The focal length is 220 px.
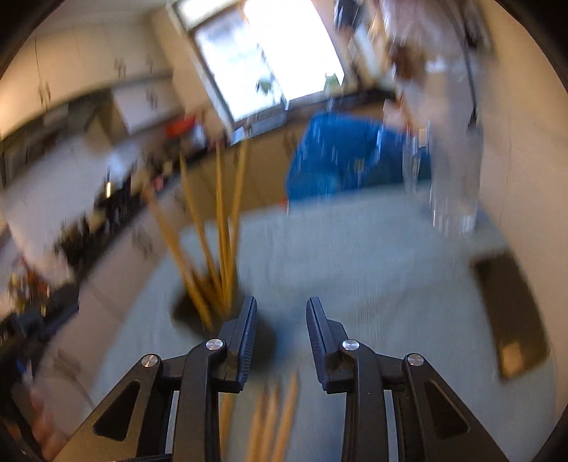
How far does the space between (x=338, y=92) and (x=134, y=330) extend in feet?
6.164

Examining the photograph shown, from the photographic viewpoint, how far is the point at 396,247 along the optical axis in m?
0.274

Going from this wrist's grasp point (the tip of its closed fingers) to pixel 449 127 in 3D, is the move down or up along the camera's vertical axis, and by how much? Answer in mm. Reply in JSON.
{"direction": "up", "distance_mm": 184}

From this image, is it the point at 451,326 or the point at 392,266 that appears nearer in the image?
the point at 451,326

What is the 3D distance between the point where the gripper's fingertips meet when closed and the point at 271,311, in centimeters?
15.4

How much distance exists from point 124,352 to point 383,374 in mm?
437

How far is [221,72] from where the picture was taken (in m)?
1.488

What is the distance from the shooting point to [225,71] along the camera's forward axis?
1.473 metres

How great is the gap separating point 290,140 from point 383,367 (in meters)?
1.353

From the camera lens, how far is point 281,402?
178 millimetres

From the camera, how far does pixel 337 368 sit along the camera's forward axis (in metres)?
0.069

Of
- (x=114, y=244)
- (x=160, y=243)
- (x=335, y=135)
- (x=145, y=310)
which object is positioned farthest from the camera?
(x=160, y=243)

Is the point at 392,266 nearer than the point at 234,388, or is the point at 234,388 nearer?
the point at 234,388

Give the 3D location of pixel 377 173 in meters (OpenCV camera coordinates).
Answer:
(0.212, -0.157, 0.423)

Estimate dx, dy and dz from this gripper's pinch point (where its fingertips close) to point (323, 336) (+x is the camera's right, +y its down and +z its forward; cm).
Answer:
(1.7, 0.2, -4.4)

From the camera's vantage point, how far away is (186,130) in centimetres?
131.5

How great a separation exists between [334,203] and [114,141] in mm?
1785

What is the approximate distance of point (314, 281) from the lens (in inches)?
11.29

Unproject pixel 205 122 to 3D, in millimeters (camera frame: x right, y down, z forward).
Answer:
(-701, -1157, 1731)

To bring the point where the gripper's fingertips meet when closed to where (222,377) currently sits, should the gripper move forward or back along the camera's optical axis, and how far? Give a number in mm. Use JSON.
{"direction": "back", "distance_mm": 63}

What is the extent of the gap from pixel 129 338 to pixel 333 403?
1.258 ft

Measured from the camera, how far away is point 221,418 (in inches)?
6.90

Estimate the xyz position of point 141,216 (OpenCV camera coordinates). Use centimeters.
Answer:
(-76.8, -16.3, 102.9)

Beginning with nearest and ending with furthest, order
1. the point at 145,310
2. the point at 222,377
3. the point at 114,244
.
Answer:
the point at 222,377 < the point at 145,310 < the point at 114,244

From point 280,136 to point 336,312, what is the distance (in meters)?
1.236

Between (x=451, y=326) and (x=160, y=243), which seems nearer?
(x=451, y=326)

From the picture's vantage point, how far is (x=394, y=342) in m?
0.184
